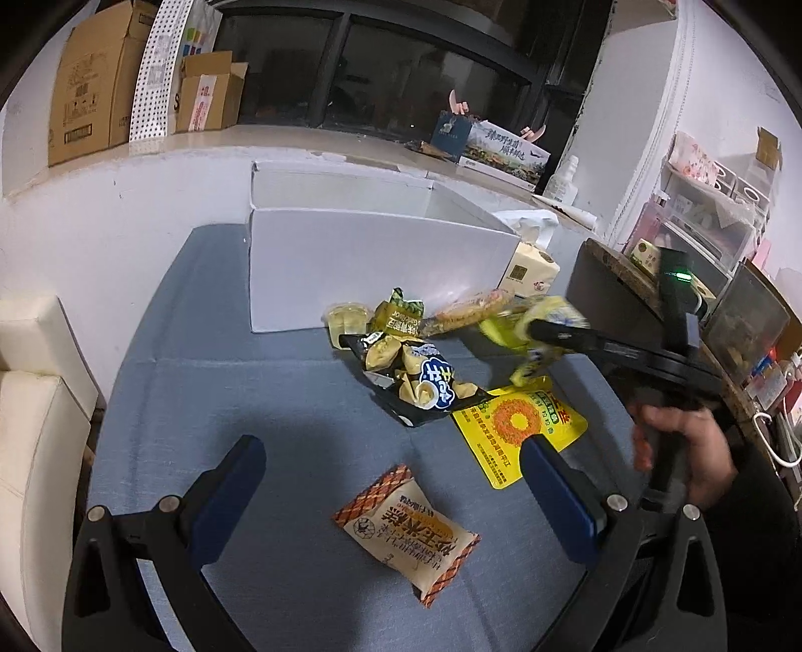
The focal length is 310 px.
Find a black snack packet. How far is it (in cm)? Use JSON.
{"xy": [413, 381], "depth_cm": 22.2}
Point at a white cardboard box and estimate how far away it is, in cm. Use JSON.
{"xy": [335, 231], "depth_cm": 23.1}
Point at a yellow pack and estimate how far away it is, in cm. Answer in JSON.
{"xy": [496, 426], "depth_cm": 25.1}
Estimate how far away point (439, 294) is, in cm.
33.5
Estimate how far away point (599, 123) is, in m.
0.578
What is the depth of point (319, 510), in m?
0.172
